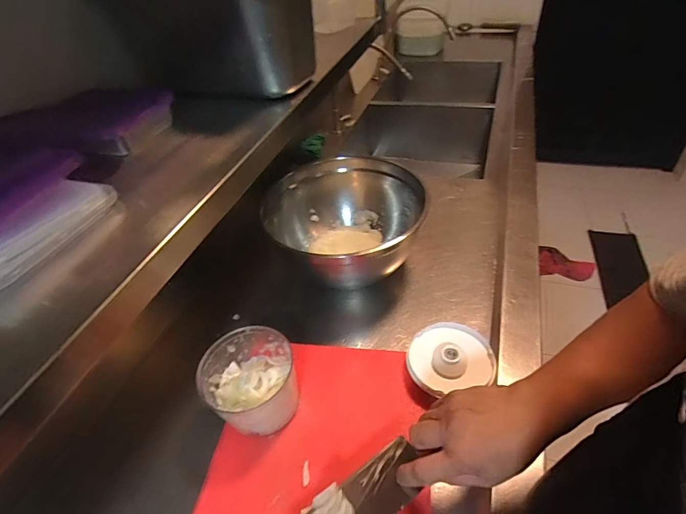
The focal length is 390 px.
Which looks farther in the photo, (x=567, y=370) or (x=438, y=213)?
(x=438, y=213)

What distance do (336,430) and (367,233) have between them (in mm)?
436

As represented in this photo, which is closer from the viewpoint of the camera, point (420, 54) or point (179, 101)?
point (179, 101)

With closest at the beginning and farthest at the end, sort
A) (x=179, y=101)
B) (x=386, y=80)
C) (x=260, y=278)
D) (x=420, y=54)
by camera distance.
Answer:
(x=179, y=101) → (x=260, y=278) → (x=386, y=80) → (x=420, y=54)

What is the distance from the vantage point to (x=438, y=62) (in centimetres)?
164.9

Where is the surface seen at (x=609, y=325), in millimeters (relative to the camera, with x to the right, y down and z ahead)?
(267, 69, 389)

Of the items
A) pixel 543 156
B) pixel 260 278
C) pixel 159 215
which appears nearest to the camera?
pixel 159 215

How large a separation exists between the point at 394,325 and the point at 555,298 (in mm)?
1316

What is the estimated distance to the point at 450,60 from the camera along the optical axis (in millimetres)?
1678

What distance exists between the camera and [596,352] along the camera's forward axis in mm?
382

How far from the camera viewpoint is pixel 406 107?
1382mm

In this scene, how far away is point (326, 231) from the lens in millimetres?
871

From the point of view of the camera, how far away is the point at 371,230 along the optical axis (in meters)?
0.871

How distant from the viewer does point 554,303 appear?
1.695 metres

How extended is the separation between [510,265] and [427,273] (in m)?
0.162

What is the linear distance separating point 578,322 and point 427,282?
3.942ft

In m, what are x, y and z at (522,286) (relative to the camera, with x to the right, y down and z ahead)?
(0.334, 0.056, 0.722)

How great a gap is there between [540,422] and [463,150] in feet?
4.134

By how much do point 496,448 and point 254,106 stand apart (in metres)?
0.541

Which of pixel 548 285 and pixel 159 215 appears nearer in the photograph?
pixel 159 215

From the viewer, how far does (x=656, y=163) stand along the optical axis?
7.260 ft

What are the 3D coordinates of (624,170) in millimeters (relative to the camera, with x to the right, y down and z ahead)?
(1584, -488, 2182)

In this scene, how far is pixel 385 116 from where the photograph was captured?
1448mm
